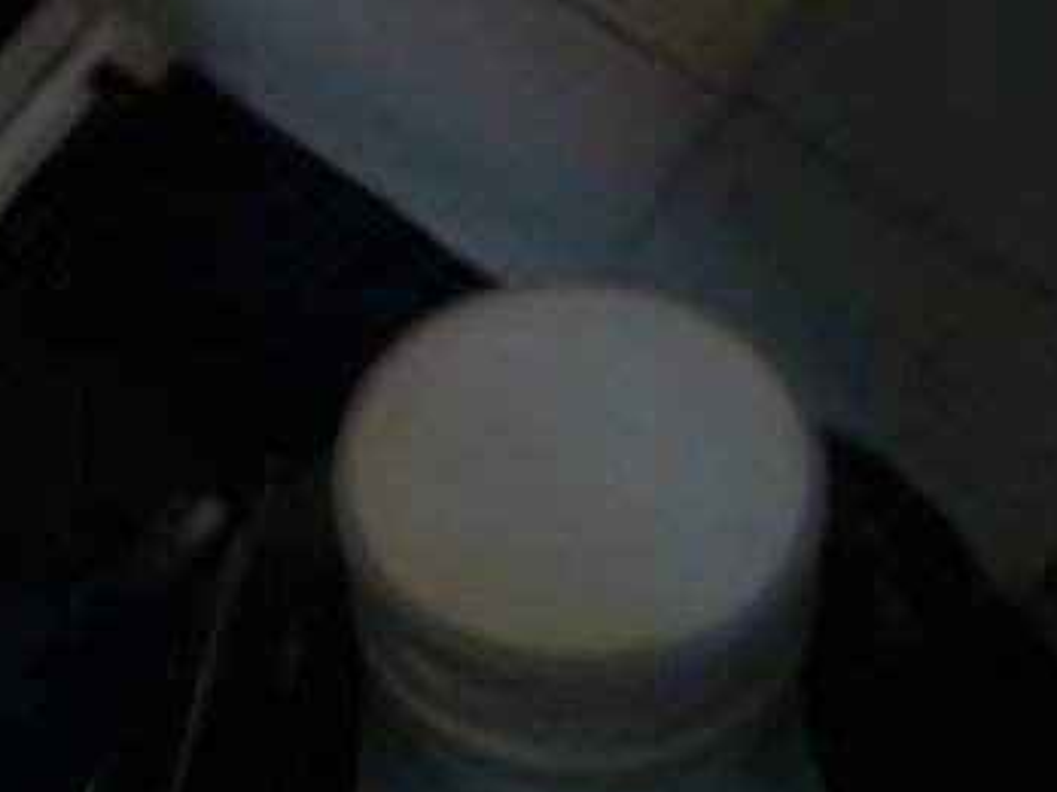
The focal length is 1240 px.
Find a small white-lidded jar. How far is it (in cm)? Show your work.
Position in the image: (586, 476)
Endpoints: (580, 290), (580, 772)
Size in pixels = 772 - 290 = 482 px
Real size ~ 3.1 cm
Depth = focal length * real size / size in pixels = 1240 * 3.1 / 482 = 8.0 cm
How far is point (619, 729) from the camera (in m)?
0.070
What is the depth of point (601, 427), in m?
0.078
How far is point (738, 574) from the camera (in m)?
0.071
